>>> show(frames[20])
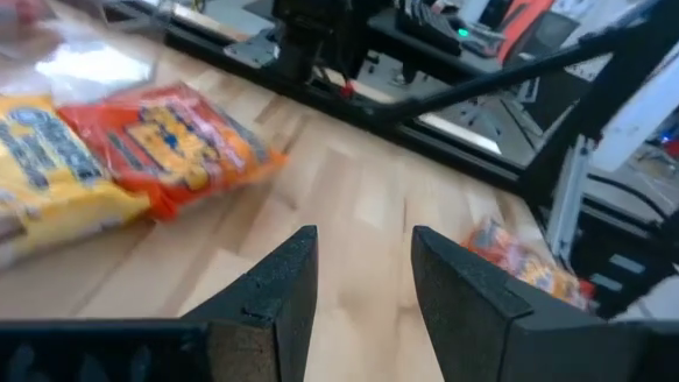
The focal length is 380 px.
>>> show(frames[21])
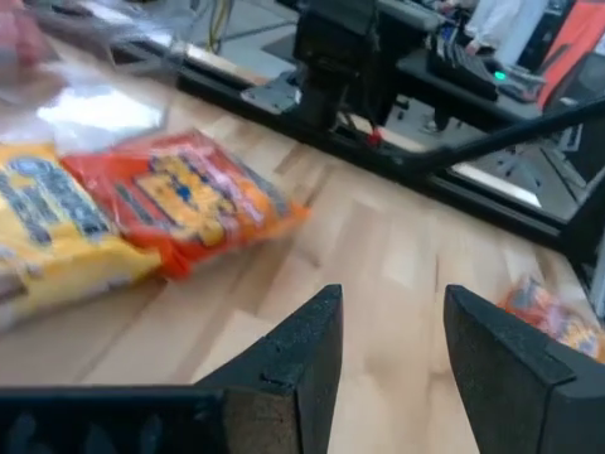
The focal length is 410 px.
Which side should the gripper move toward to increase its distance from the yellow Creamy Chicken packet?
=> right
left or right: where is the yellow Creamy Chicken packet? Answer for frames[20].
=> left
